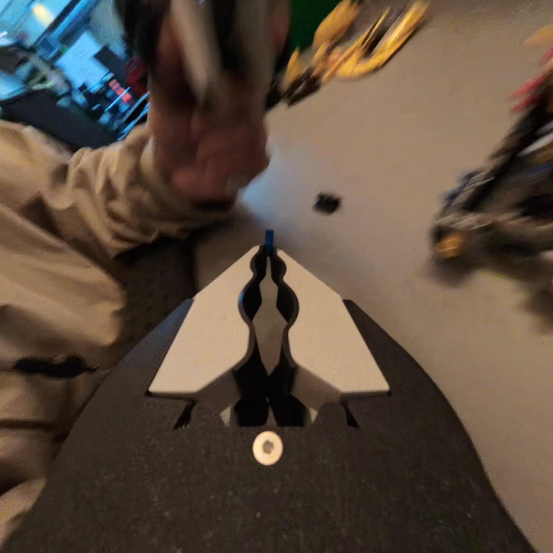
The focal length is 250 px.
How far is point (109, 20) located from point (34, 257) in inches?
257.33

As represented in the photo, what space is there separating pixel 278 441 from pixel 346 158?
264 mm

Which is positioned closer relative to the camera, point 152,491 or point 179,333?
point 152,491

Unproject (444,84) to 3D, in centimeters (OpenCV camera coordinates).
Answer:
(15.8, -18.1, 23.6)

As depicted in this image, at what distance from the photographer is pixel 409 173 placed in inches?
8.00

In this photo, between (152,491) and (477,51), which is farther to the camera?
(477,51)

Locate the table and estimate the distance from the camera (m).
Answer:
(376,207), 0.202 m

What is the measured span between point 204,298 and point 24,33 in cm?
717.5

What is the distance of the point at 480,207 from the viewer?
15.1cm

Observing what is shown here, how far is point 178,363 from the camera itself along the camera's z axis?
0.071 meters

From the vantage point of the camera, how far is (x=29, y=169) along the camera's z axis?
11.60 inches

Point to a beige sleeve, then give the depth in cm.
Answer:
[59, 207], 29.9 cm

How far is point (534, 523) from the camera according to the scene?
9.1 centimetres

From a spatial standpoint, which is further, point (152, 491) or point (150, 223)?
point (150, 223)

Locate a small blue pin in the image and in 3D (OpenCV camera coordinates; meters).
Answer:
(269, 237), at (-0.005, -0.022, 0.143)

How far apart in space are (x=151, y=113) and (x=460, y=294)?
0.759 feet

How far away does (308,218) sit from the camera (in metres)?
0.236

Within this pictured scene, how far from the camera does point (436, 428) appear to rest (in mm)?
57

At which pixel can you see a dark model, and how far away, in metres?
(502, 207), 0.136 metres

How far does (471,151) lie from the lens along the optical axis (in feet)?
0.607

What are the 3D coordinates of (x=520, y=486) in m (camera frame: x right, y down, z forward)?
(0.095, 0.082, 0.097)
